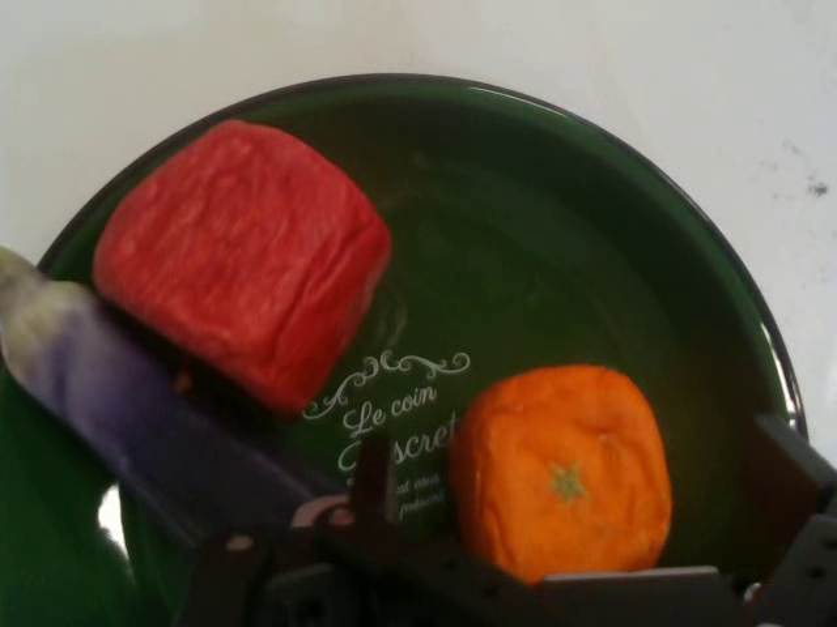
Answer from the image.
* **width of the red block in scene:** 65 mm
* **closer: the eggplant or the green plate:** The eggplant
